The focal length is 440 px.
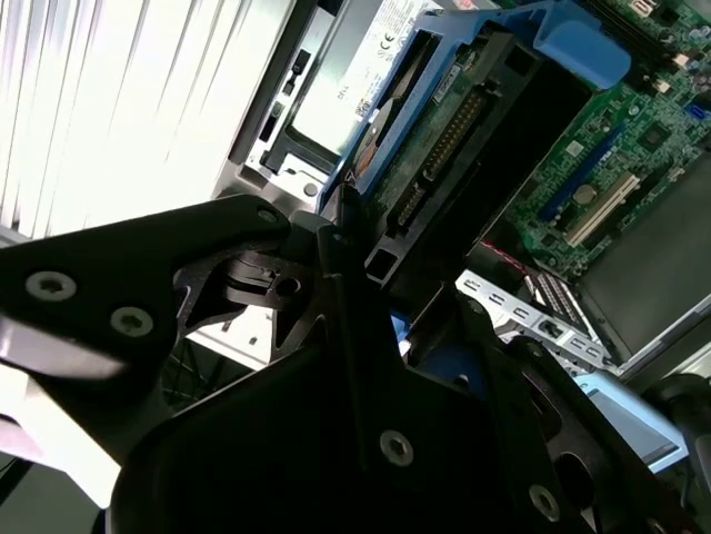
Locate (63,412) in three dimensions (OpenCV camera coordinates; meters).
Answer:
(-0.043, 0.022, 0.064)

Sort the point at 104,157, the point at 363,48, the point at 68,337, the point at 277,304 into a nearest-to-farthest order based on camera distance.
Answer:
1. the point at 68,337
2. the point at 277,304
3. the point at 363,48
4. the point at 104,157

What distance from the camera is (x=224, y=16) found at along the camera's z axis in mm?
398

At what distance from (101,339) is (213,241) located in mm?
34

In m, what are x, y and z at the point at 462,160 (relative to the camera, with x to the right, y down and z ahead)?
(0.029, -0.028, 0.116)

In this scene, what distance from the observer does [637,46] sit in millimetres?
362

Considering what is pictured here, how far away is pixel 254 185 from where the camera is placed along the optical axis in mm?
425

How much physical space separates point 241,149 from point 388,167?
6.15 inches

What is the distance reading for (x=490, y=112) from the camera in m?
0.111

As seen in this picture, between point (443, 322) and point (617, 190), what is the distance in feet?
1.225

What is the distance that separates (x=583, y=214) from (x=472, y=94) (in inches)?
15.02

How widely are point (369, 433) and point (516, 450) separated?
29 mm

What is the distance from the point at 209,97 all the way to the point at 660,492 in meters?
0.455

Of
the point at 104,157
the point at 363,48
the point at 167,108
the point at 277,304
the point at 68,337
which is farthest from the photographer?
the point at 104,157

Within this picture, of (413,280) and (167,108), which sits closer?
(413,280)

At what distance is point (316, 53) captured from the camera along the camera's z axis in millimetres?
252

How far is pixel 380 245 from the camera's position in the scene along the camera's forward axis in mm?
129

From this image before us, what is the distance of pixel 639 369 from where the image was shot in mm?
337

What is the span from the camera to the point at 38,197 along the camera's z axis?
0.508 m

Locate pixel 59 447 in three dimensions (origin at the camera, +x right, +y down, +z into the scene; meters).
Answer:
(-0.047, 0.029, 0.069)

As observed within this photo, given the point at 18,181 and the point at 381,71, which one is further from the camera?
the point at 18,181

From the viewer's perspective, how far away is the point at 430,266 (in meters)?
0.132

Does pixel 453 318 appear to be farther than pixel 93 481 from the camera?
Yes
